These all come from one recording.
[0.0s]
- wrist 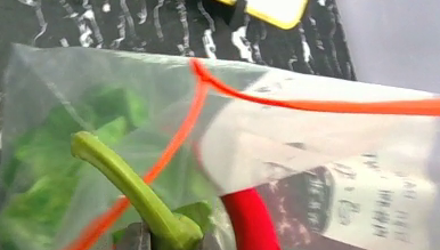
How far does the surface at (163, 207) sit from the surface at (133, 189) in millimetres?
10 mm
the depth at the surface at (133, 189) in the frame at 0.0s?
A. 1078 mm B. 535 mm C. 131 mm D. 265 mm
C.
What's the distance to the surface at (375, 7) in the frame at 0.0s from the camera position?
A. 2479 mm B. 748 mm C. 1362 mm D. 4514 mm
B.
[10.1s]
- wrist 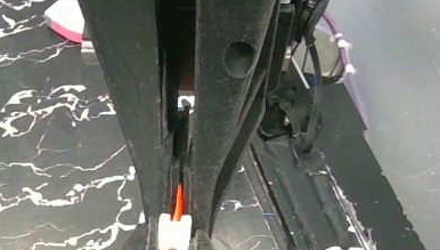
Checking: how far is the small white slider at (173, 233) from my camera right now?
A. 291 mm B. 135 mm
B.
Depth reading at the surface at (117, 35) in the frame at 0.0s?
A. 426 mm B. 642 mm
A.
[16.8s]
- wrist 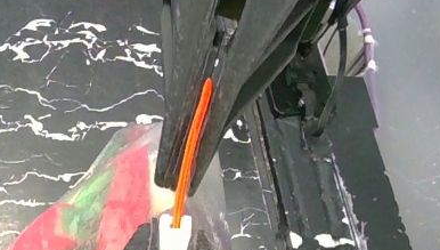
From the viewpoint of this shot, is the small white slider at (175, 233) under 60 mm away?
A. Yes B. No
B.
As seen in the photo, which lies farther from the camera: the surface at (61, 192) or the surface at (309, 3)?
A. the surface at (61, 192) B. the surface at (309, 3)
A.
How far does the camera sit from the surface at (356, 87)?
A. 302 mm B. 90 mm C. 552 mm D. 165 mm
C.
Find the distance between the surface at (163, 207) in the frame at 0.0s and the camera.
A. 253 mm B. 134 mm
B.
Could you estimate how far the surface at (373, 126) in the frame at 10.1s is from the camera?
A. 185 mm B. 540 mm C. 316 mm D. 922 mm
B.
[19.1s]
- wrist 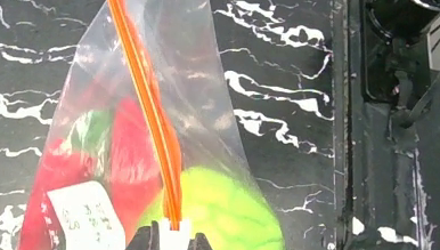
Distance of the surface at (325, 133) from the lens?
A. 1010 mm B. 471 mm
B.
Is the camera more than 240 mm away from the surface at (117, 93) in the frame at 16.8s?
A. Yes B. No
A.
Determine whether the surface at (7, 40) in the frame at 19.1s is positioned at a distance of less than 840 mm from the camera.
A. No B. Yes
B.
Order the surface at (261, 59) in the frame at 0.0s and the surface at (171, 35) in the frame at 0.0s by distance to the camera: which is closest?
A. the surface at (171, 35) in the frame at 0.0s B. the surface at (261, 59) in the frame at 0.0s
A.
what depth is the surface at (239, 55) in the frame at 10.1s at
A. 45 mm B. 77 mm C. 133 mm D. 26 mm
C.
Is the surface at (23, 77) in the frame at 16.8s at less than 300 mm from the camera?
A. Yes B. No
B.
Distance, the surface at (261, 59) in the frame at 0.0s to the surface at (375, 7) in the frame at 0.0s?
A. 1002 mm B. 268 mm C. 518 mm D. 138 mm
B.
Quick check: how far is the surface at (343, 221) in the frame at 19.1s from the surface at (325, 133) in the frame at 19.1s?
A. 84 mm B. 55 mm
A.
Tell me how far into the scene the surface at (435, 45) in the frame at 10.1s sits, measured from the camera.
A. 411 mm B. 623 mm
B.
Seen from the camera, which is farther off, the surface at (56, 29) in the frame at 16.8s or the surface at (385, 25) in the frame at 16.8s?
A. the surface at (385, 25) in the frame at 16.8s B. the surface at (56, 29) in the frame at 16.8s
A.
